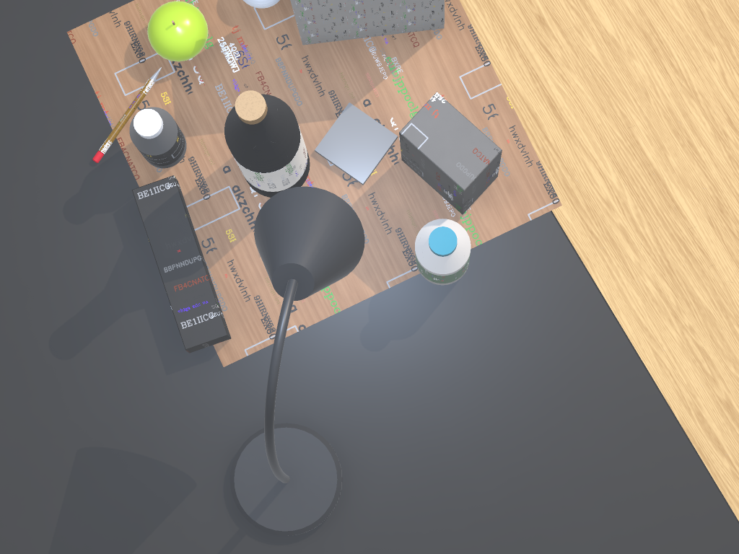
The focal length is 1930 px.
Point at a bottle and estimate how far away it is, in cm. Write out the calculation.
Pixel: (442, 252)
Edges: (415, 251), (470, 251)
Size in pixels = 470 − 415 = 55 px
Actual size ≈ 5.8 cm
Depth = focal length × actual size / size in pixels = 1930 × 5.8 / 55 = 203.5 cm
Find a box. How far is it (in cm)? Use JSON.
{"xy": [449, 153], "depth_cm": 200.5}
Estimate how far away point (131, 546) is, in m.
2.12
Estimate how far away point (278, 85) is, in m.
2.18
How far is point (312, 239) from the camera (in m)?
1.80
